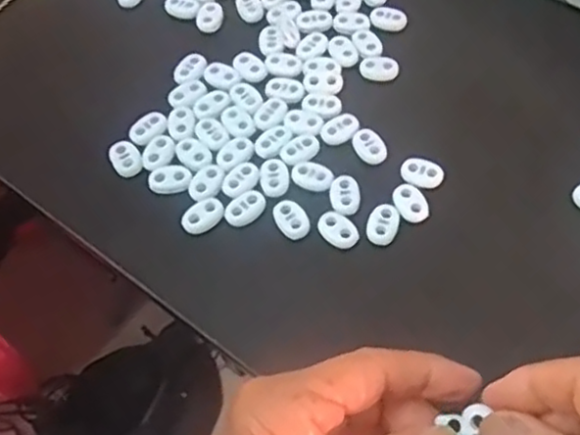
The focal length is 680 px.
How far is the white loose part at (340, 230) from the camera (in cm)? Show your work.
Endpoints: (320, 217), (356, 243)
True size ≈ 2.3 cm
Size in the image = √((356 - 320)² + (243 - 217)²) = 44 px
Depth = focal length × true size / size in the image = 680 × 2.3 / 44 = 35.5 cm
